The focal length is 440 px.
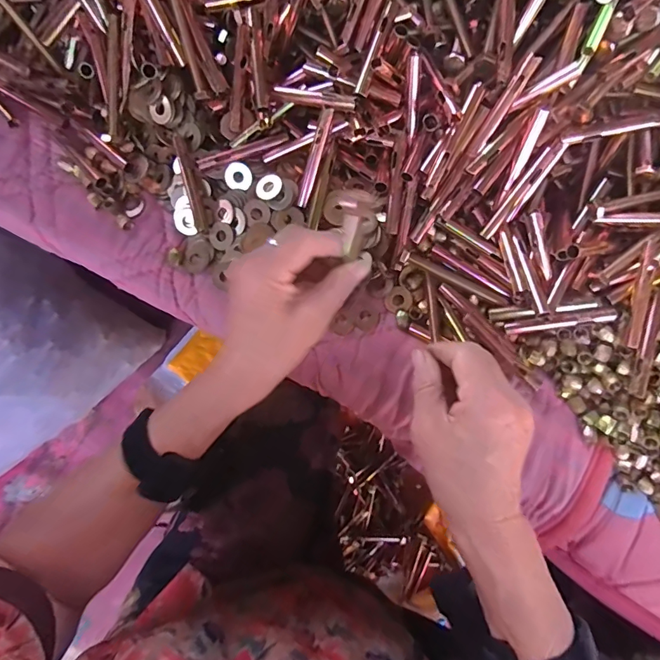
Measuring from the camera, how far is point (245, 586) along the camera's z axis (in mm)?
407

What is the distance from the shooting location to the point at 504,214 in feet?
1.178

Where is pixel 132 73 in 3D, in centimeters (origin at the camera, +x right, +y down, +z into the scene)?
(-17.4, -22.7, 38.1)

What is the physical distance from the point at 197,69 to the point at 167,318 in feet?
1.995

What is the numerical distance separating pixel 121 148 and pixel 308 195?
0.183m

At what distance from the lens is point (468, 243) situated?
38.0 centimetres

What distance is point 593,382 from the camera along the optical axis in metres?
0.374

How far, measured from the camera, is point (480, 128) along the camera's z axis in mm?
348

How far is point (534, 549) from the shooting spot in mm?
281

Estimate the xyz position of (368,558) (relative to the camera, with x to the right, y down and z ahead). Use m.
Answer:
(0.065, 0.383, 0.769)

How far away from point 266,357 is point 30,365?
1.762ft

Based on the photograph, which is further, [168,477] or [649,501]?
[649,501]

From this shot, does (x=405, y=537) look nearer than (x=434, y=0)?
No

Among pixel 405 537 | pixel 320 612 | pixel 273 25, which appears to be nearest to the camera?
pixel 273 25

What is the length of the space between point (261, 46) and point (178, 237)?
0.179 metres

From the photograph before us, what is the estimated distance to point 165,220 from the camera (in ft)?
1.346

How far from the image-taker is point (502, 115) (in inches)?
13.38

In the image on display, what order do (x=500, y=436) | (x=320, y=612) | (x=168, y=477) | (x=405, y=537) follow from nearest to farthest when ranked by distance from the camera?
(x=500, y=436) < (x=168, y=477) < (x=320, y=612) < (x=405, y=537)

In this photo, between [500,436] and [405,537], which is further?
[405,537]

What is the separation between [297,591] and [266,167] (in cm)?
38.7

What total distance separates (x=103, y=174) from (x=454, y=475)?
388mm

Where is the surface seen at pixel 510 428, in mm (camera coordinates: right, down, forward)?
(108, 58, 267)

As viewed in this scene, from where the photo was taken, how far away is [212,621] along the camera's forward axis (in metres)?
0.339
